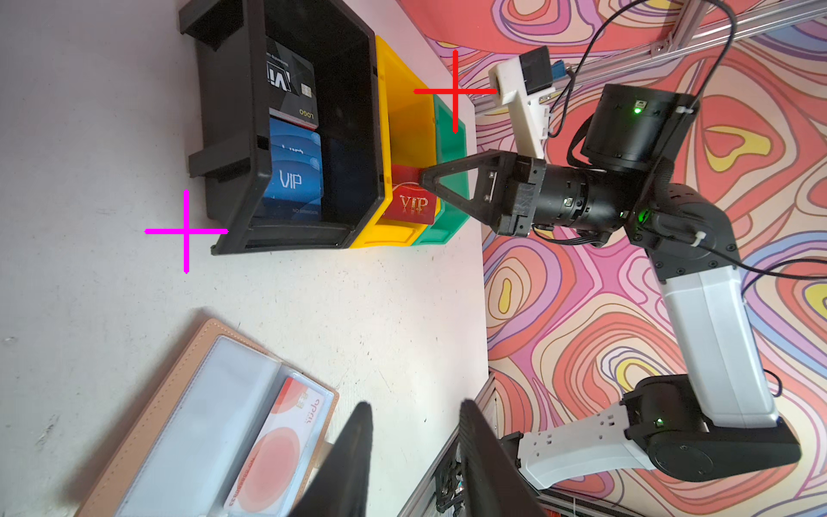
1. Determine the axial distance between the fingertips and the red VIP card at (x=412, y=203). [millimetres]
about 241mm
